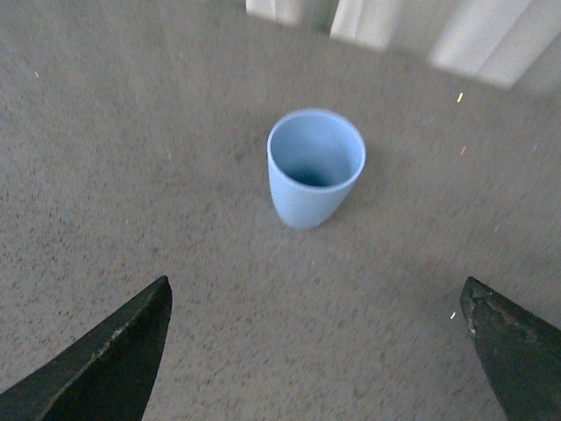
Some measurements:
(1) Depth reading at point column 404, row 402? Round it.
Solution: 29cm
(2) For this image, is the camera closer to point column 67, row 270 or not, when compared with point column 19, row 51? Answer yes or no.
Solution: Yes
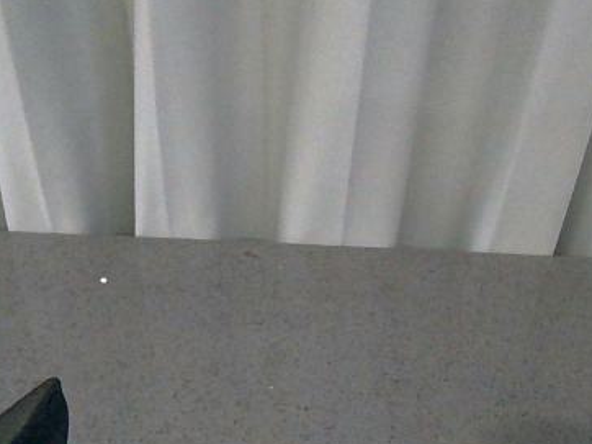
(3) Depth reading at point column 38, row 249? Round it.
Solution: 64cm
(4) For this image, is the camera closer to point column 334, row 317 or not, when compared with point column 265, row 390? Answer yes or no.
Solution: No
